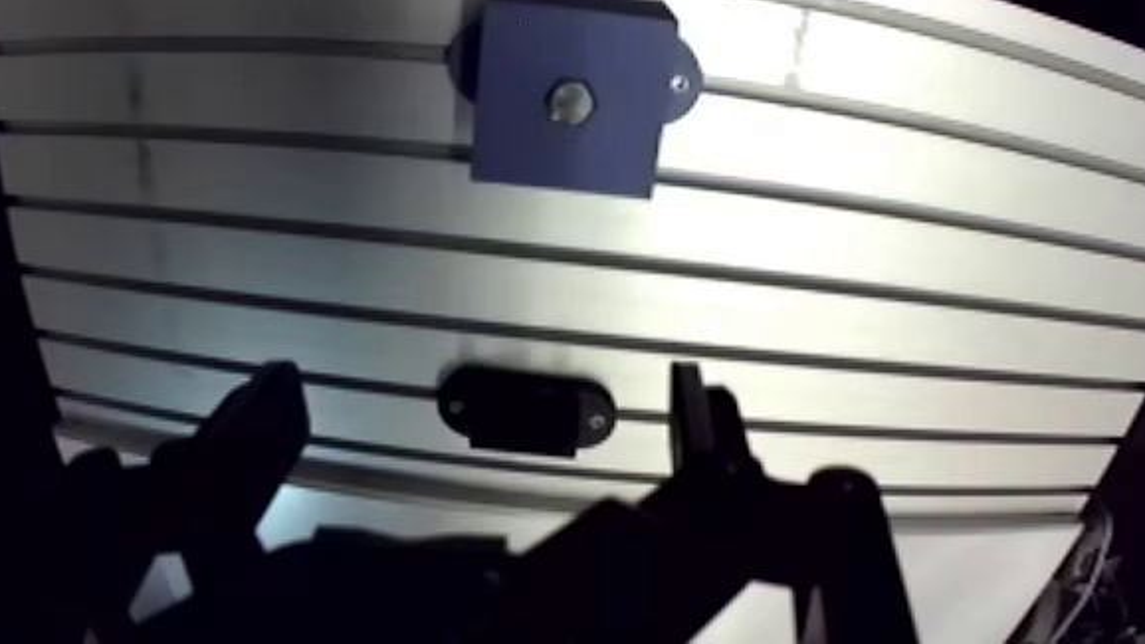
Input: Tell me if the black fixture would slide into a 3 in opening without touching the sides. Write 1 for yes and 0 for no.
Output: 1
Input: What's your best estimate of how long the black fixture is?
Output: I'd say 4.1 in.
Input: What's the camera's distance to the black fixture?
Output: I'd estimate 16.9 in.
